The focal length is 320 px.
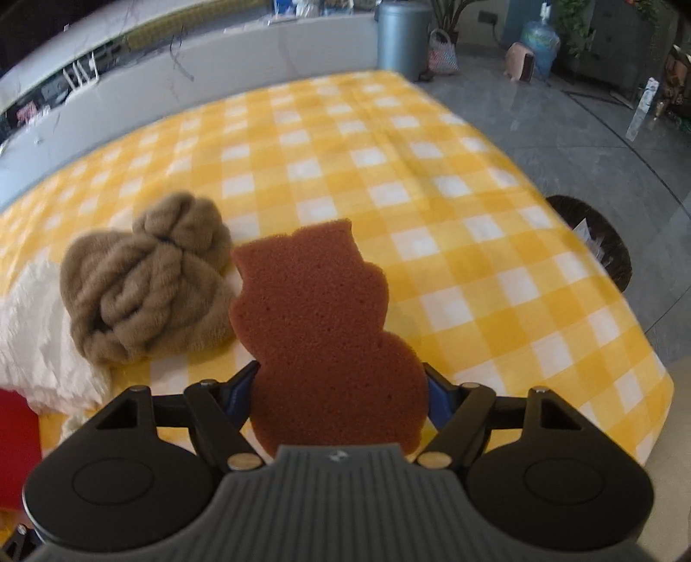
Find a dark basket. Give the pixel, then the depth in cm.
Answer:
(600, 241), 48.0 cm

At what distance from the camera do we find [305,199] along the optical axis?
0.830 ft

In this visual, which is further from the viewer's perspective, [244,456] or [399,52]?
[399,52]

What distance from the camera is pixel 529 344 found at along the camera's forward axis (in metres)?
0.18

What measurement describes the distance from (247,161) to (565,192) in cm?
102.0

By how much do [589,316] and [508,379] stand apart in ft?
0.30

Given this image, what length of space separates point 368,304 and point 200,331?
114mm

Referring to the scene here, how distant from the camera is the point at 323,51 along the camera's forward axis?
118.7cm

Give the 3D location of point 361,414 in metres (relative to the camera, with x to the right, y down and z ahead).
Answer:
(0.007, 0.040, 0.100)

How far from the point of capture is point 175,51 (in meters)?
0.96

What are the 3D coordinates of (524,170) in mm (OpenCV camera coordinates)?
(609, -399, 893)

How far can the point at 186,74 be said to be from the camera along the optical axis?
1.07 metres

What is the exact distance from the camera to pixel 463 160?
0.28m

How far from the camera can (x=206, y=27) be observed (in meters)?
1.07

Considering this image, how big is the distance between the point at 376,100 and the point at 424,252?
237mm

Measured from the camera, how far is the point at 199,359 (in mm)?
186

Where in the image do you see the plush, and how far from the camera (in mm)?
(143, 294), 159 mm

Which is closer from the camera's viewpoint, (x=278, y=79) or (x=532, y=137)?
(x=532, y=137)

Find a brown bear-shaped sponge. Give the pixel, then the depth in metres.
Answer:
[319,320], 0.109 metres

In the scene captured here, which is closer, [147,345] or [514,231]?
[147,345]
